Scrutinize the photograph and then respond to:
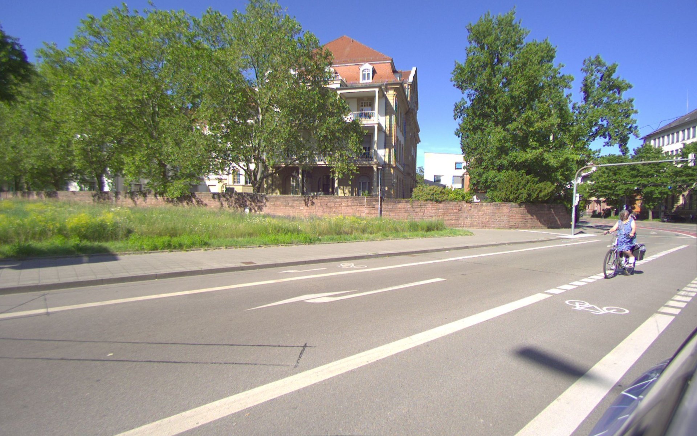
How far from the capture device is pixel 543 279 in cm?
850

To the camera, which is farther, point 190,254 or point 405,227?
point 405,227

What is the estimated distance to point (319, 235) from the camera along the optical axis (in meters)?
16.6

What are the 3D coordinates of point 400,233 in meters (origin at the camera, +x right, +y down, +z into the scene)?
(2.89, 0.98, 18.46)

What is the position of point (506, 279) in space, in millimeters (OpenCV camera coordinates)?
(3803, 1471, 8422)

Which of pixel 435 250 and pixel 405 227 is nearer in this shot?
pixel 435 250

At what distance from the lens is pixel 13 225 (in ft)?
33.0

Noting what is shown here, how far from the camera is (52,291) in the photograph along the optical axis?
6596 millimetres

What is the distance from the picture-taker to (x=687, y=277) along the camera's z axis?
351 inches

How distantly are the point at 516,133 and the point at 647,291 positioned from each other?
2872 cm

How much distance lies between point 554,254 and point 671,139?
91.9m

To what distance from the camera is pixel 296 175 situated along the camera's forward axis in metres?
42.7

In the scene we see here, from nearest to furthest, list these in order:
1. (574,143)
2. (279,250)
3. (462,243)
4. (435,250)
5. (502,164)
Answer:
(279,250)
(435,250)
(462,243)
(574,143)
(502,164)

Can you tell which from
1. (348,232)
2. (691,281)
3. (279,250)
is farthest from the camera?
(348,232)

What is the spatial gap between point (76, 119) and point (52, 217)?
26174 mm

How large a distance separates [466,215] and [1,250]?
28.7 meters

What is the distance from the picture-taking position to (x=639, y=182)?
7341 cm

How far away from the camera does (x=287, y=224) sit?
618 inches

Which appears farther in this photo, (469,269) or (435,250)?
(435,250)

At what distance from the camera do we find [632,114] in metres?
29.1

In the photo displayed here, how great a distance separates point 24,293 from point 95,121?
38336mm

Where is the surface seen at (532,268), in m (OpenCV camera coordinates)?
(5.27, 1.47, 10.06)

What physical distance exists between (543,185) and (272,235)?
88.3 feet
